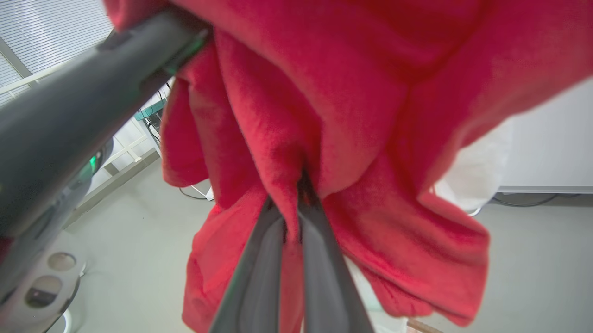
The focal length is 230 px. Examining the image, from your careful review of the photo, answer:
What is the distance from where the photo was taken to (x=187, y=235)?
3.192 feet

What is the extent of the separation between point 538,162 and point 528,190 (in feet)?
0.256

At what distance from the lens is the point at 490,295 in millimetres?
422

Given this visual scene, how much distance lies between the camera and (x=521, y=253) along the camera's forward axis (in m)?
0.456

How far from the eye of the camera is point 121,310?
0.712 m

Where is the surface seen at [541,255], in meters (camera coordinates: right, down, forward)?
(0.510, 0.186, 0.436)

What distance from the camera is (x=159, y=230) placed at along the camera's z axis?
1.083 meters

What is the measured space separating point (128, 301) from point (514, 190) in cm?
115.6

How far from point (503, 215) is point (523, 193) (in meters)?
0.081

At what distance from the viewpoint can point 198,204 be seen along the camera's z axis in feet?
3.791

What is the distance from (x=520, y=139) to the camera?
427 millimetres

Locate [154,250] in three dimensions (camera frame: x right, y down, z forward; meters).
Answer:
(-0.600, 0.368, 0.959)

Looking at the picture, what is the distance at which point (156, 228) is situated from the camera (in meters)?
1.095

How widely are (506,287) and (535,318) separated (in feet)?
0.211

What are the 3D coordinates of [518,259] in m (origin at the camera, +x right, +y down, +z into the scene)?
(0.469, 0.198, 0.448)

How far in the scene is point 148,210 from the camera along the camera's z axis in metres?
1.163
